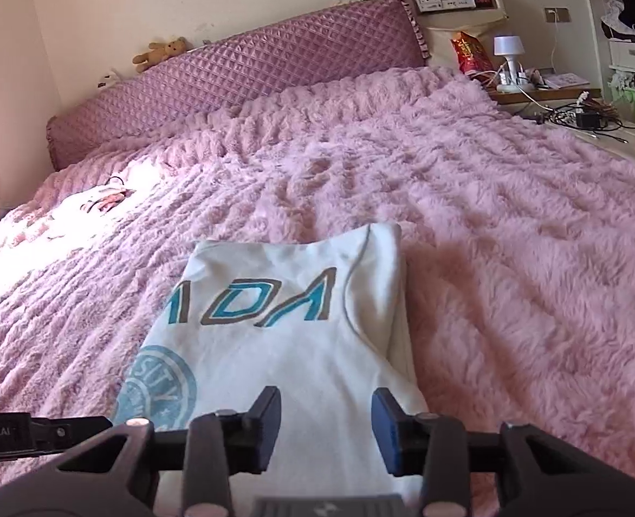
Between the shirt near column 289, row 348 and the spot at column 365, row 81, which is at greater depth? spot at column 365, row 81
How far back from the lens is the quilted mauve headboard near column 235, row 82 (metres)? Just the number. 1.764
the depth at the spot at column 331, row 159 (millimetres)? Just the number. 920
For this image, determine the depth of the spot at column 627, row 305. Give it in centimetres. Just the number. 23.0
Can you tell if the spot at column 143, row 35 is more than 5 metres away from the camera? no
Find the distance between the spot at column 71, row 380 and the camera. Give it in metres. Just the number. 0.367
